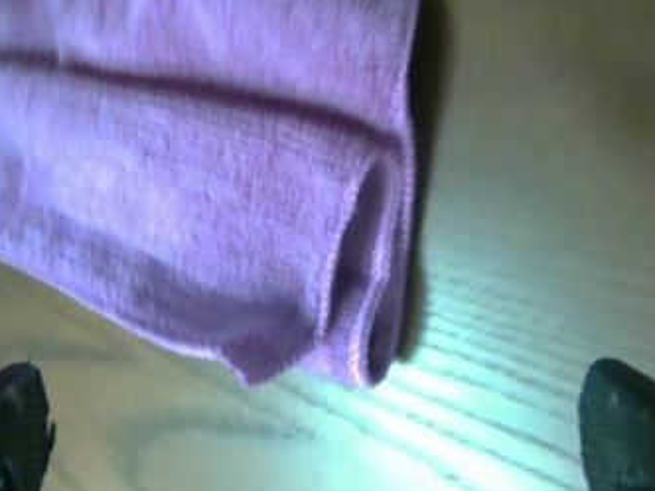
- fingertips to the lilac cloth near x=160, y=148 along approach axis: 130 millimetres
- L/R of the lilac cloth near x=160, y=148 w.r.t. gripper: left
